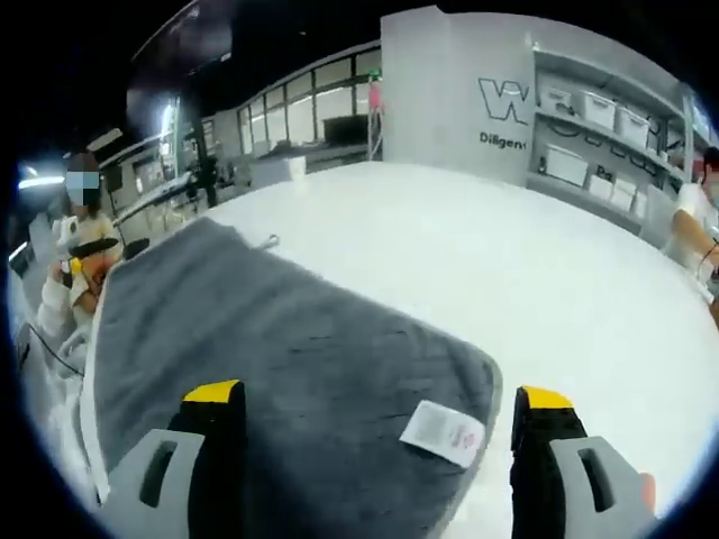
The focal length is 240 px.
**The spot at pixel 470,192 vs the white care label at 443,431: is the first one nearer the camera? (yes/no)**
no

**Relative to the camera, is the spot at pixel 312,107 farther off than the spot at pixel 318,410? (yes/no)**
yes

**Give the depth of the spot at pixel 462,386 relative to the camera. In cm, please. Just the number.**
14.5

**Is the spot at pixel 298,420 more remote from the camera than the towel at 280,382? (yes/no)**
no

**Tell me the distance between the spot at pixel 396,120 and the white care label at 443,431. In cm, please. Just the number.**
285.5

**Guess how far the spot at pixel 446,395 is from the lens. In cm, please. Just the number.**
14.0

